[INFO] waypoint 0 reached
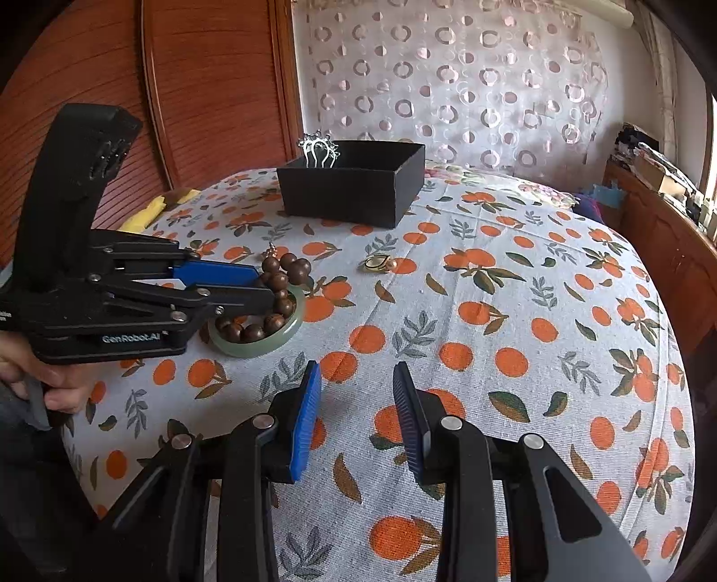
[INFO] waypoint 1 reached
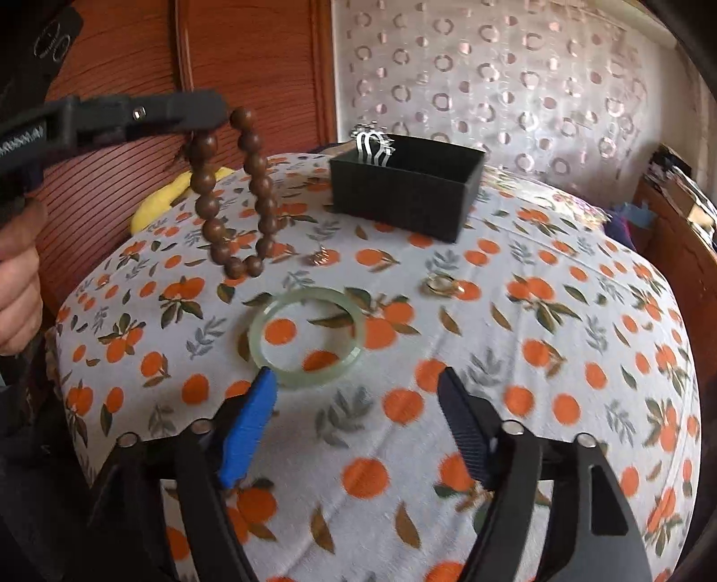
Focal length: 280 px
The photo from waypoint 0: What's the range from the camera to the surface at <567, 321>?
15.5 centimeters from the camera.
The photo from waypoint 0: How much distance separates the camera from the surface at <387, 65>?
About 146.9 centimeters from the camera.
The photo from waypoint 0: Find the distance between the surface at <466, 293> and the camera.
It's 18.3 centimeters away.
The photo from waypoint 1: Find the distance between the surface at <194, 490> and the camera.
Its depth is about 4.7 centimeters.
